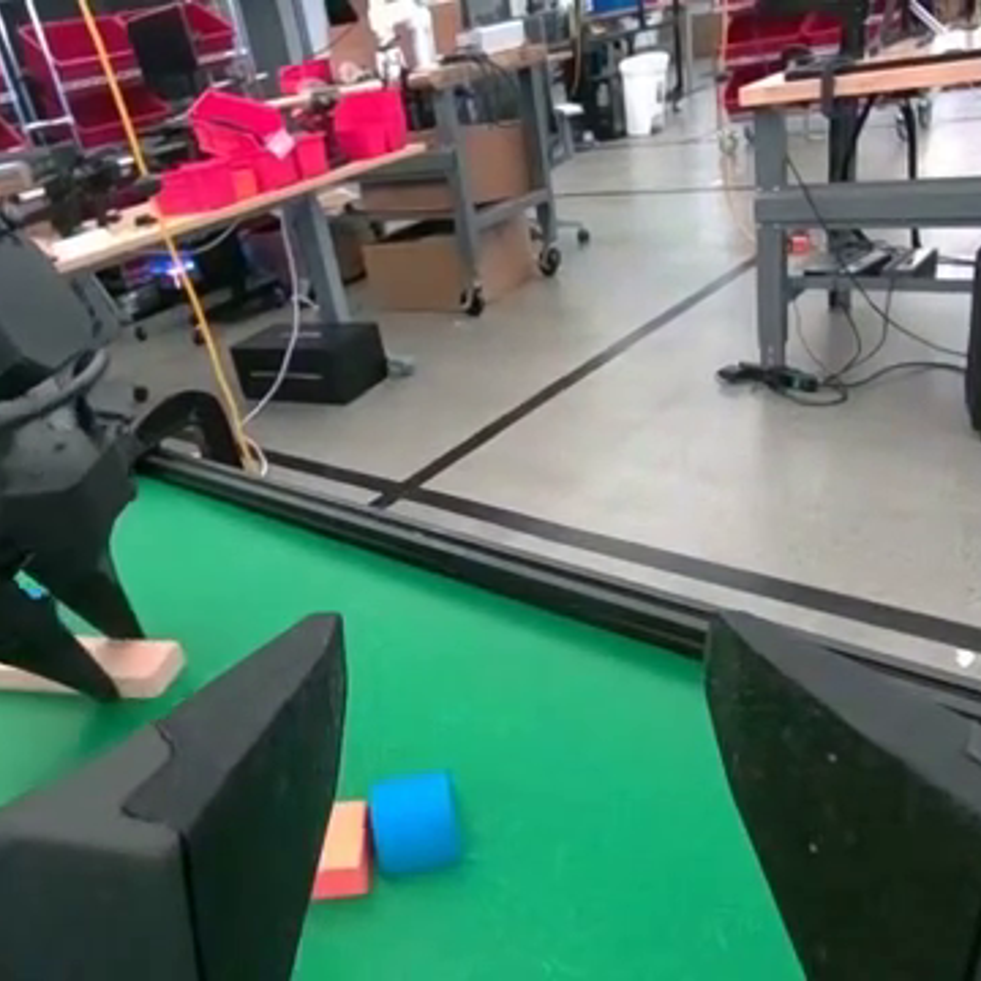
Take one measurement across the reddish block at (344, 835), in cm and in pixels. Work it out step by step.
True size ≈ 3.2 cm
Endpoints: (339, 897), (348, 802)
Size in the image = √((348 − 339)² + (897 − 802)²) = 95 px
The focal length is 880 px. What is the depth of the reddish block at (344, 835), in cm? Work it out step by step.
Distance = focal length × true size ÷ size in the image = 880 × 3.2 ÷ 95 = 29.6 cm
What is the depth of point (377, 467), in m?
2.652
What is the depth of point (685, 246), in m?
4.170
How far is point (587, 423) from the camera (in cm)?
264.8
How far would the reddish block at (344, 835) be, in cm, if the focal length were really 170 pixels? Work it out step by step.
Distance = focal length × true size ÷ size in the image = 170 × 3.2 ÷ 95 = 5.7 cm
